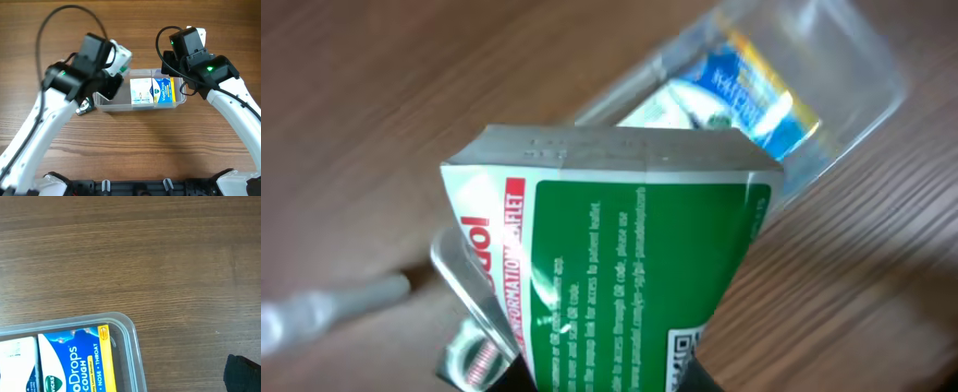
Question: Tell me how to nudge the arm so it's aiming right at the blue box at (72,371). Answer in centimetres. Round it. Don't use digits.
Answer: Left: five centimetres and down: thirteen centimetres

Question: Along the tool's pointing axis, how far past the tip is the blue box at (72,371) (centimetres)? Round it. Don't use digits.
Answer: Twelve centimetres

